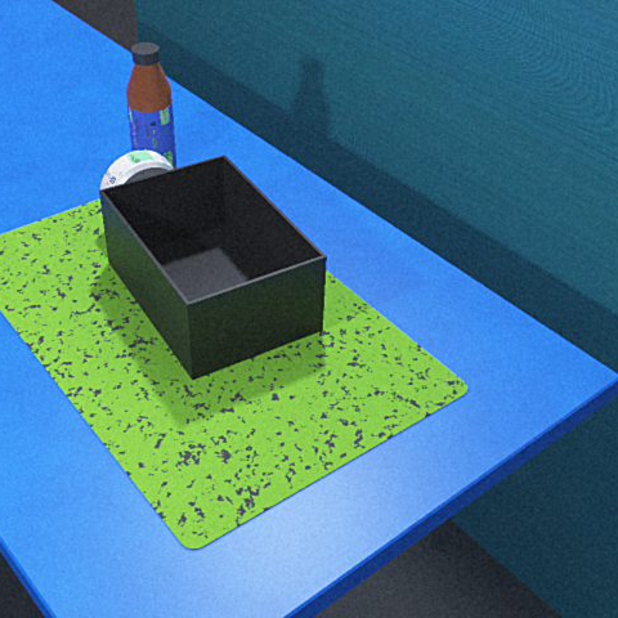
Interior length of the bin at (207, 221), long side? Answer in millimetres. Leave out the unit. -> 195
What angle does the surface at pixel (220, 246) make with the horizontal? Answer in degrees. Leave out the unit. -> 0
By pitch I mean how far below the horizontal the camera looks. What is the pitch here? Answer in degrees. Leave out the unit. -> 40
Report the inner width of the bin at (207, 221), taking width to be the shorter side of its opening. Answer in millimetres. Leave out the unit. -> 134
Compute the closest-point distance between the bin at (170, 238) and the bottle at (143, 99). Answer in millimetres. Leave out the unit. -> 111
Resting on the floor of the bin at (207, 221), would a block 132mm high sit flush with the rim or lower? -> No.
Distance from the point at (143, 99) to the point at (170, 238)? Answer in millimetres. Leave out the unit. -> 160
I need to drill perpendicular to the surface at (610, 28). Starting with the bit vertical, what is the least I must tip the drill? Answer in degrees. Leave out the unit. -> 90
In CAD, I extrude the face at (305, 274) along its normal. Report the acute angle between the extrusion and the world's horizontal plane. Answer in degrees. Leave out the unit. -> 0
